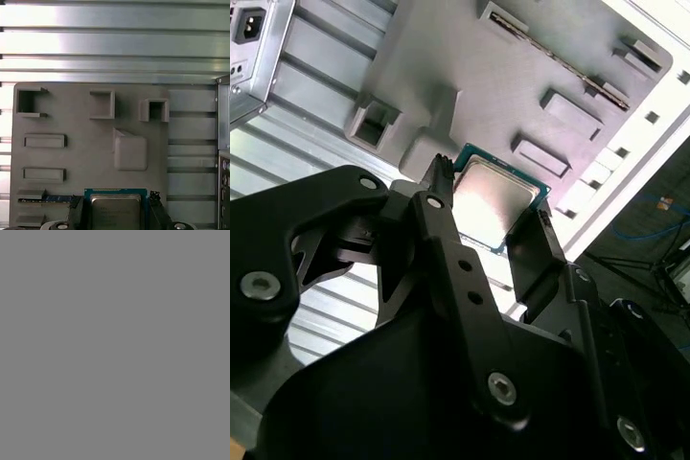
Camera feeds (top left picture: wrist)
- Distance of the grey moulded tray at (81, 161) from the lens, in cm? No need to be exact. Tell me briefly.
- About 36 centimeters from the camera.
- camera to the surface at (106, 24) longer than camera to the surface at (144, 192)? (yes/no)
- yes
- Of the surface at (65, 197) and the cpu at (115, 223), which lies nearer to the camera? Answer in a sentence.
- The nearer one is the cpu at (115, 223).
